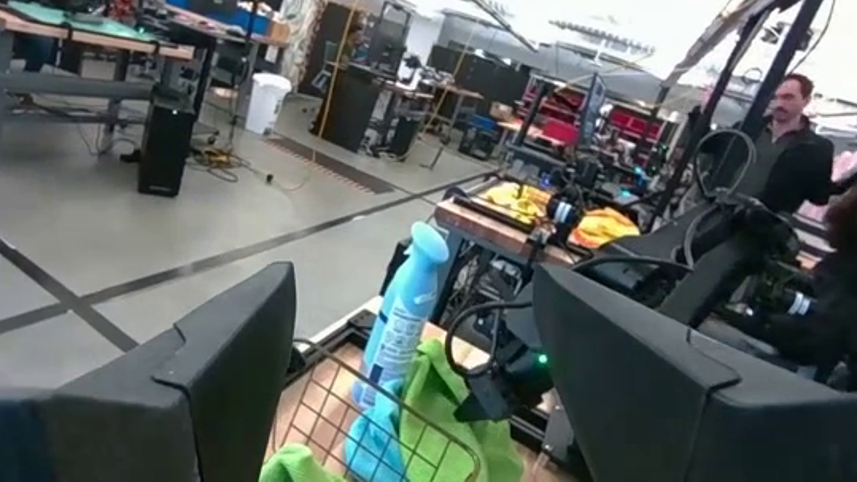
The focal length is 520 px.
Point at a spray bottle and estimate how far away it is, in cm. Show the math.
Location: (411, 293)
Endpoints: (375, 383), (437, 233)
Size in the image = √((437 − 375)² + (383 − 233)²) = 162 px
True size ≈ 20.2 cm
Distance = focal length × true size / size in the image = 520 × 20.2 / 162 = 64.8 cm
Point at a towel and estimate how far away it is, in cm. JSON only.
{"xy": [428, 457], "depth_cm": 53.6}
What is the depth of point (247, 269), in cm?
278.6
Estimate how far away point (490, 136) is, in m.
5.722
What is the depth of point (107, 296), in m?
2.178
